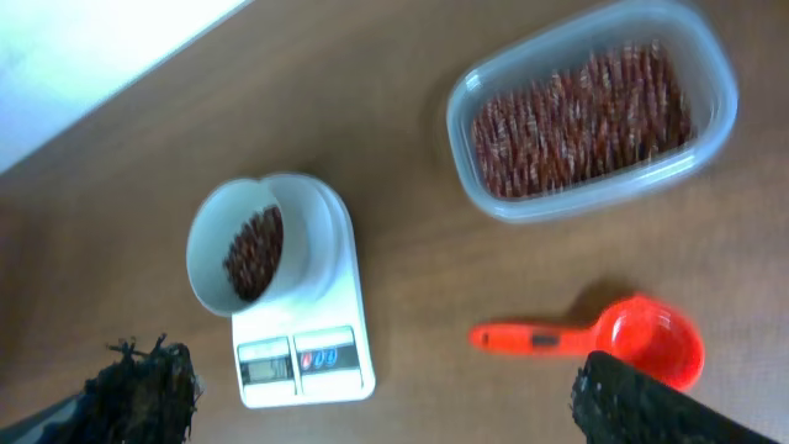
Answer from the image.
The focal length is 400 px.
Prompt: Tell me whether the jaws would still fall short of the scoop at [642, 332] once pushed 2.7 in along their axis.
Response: yes

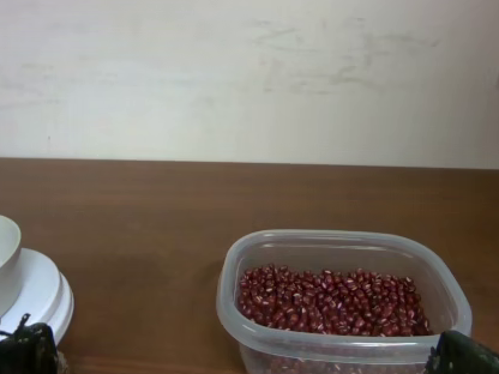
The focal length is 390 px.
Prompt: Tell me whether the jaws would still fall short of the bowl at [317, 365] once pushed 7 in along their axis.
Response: no

